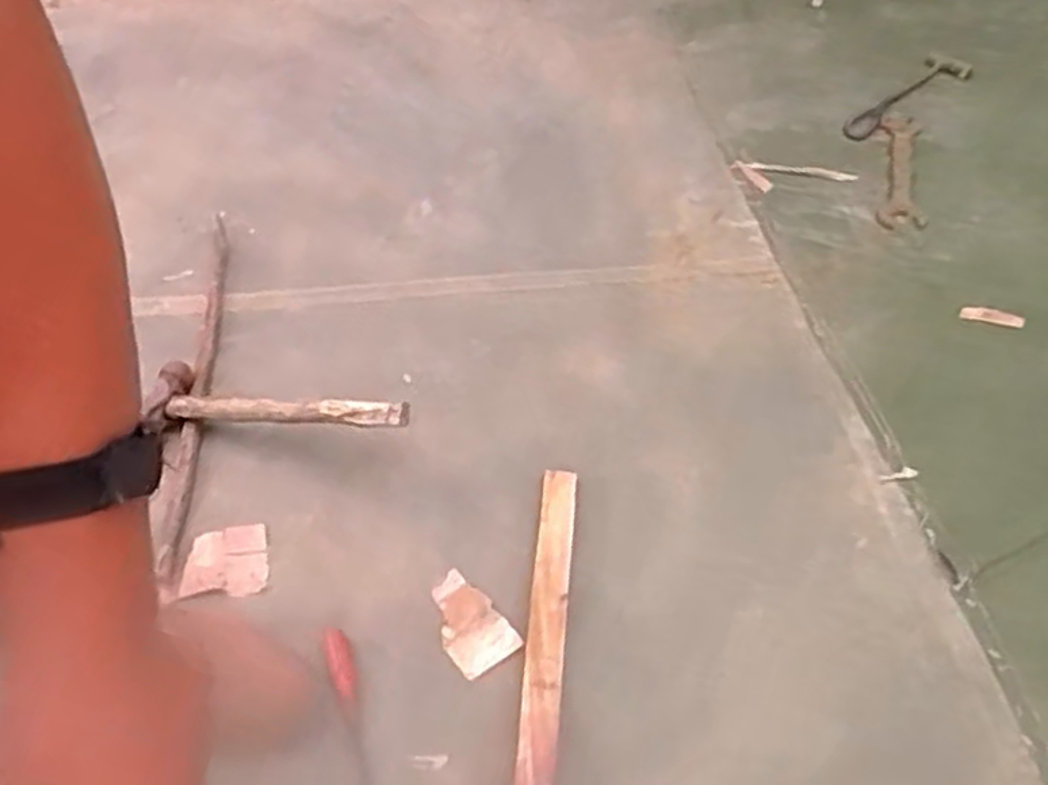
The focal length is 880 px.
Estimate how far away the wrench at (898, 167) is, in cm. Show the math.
Opposite edges: (892, 116), (895, 229)
Physical size parallel to the image plane: about 15.3 cm
Size in pixels = sqrt((895 - 892)^2 + (229 - 116)^2) = 113 px
Distance = focal length * physical size / size in pixels = 880 * 15.3 / 113 = 119.2 cm
